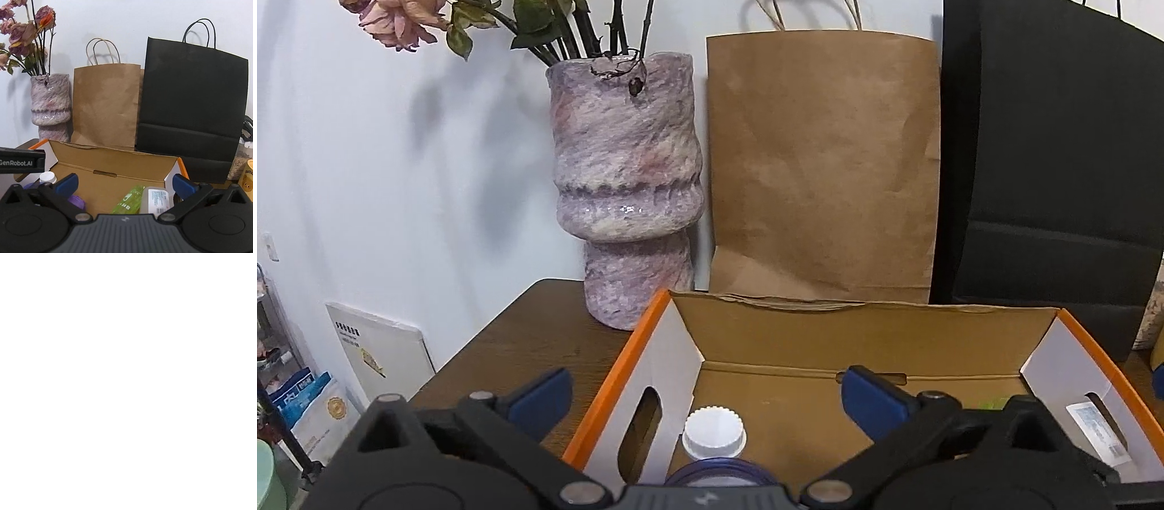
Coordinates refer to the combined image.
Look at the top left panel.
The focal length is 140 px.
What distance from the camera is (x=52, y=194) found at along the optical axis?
69 mm

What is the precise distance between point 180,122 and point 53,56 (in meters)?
0.474

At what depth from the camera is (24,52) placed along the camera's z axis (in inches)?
10.40

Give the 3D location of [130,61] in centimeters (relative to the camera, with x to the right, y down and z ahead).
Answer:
(1.3, -18.9, 39.2)

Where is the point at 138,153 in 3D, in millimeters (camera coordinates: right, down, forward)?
(26, 57, 302)

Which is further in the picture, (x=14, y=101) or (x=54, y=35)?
(x=14, y=101)

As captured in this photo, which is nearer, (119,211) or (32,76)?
(119,211)

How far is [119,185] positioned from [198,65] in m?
0.313

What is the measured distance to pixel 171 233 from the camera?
42mm

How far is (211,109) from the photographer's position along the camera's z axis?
27.6cm

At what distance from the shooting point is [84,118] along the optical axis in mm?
404

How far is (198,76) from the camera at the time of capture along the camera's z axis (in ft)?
0.885

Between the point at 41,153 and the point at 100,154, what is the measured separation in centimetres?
20.9

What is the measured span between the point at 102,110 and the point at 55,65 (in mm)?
273

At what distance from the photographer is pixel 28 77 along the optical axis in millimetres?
483

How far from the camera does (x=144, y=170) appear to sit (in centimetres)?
30.9

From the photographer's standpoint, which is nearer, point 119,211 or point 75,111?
point 119,211
